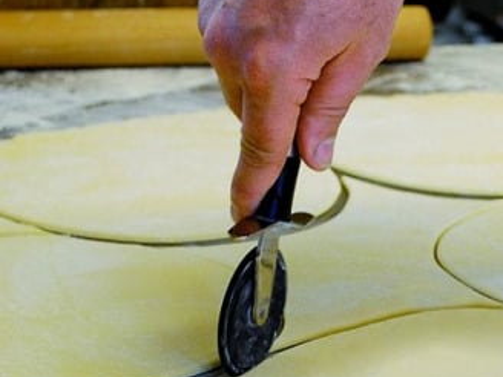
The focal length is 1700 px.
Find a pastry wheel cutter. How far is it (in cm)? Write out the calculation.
Pixel: (261, 276)
Opposite edges: (233, 374), (292, 147)
Size in pixels = √((292 − 233)² + (374 − 147)²) = 235 px
Actual size ≈ 12.5 cm
Depth = focal length × actual size / size in pixels = 1700 × 12.5 / 235 = 90.4 cm
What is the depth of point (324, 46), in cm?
82.4
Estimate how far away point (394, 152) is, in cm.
128.2
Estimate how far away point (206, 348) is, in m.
0.942
